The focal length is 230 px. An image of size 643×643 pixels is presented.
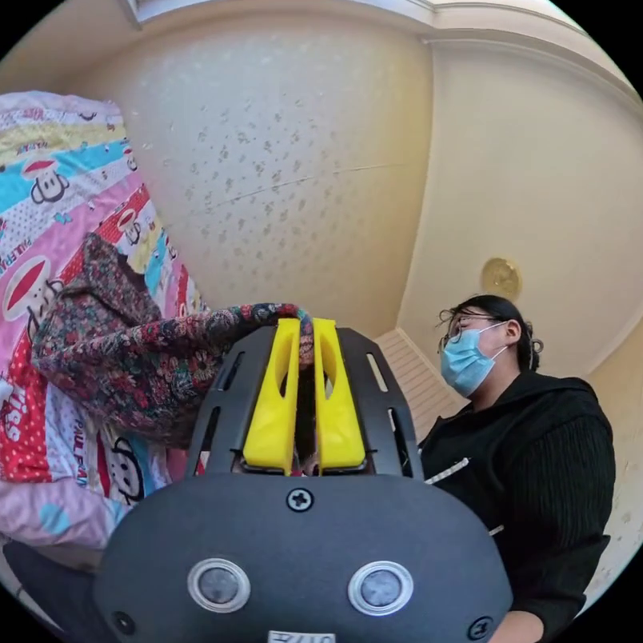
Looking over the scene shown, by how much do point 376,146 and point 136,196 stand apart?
5.175 feet

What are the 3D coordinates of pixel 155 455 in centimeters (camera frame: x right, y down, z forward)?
(-44.8, 36.6, 44.4)

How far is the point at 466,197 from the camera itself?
150.1cm

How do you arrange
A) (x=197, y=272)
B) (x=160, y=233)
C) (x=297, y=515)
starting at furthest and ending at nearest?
1. (x=197, y=272)
2. (x=160, y=233)
3. (x=297, y=515)

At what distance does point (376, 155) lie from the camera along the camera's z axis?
1.394m

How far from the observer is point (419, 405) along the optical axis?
2579mm

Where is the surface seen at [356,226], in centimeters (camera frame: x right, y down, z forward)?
(29.8, -79.4, 179.5)

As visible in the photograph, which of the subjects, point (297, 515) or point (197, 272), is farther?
point (197, 272)

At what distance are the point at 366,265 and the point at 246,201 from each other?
1309 mm

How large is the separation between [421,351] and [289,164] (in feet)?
9.117

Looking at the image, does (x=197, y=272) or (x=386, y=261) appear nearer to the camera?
(x=197, y=272)

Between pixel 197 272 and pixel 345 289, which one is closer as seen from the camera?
pixel 197 272

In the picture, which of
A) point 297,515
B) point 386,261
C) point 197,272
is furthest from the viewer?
point 386,261

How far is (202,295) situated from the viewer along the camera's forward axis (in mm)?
1594

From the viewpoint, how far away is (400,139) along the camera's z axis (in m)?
1.355

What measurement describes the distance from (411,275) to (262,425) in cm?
278.8

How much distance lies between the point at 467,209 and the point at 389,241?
80.3cm

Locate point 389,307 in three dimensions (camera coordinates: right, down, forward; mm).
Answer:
(910, -185, 2923)

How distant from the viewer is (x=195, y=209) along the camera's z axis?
1147 mm

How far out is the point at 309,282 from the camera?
2013mm

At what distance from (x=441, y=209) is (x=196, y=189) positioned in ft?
6.545

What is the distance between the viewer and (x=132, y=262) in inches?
26.58

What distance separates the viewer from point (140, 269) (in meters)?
0.739
